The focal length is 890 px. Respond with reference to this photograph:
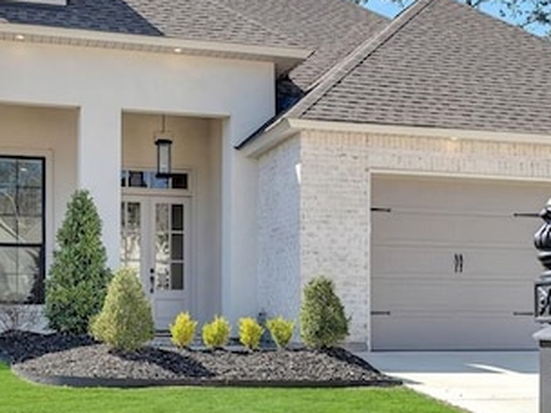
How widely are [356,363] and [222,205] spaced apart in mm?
5305

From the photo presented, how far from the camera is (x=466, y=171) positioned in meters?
12.7

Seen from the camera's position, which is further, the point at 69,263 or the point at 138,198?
the point at 138,198

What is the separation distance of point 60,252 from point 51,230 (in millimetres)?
1815

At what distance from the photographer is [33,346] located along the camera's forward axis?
1173 centimetres

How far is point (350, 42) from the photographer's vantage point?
16.4 m

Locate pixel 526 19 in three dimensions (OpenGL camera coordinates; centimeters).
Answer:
(924, 690, -3286)

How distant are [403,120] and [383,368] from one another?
11.8 feet

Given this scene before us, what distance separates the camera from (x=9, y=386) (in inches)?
337

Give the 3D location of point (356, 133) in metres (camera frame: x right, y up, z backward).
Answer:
(1.09, 0.99, -12.04)

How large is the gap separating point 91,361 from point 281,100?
676 centimetres

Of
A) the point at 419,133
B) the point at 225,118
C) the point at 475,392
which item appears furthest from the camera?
the point at 225,118

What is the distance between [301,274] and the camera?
1186 centimetres

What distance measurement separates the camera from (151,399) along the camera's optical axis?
309 inches

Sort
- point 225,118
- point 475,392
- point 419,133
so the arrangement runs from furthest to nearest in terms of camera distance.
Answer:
point 225,118, point 419,133, point 475,392

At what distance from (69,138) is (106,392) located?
738 cm

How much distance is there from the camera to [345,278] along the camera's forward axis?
1196cm

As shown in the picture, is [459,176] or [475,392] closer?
[475,392]

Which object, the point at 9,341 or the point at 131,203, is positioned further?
the point at 131,203

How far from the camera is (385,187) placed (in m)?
12.7

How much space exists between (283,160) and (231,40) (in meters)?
2.35

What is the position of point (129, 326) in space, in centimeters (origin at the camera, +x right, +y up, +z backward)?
(-156, -129, -949)

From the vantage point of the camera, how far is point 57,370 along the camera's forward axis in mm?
9225
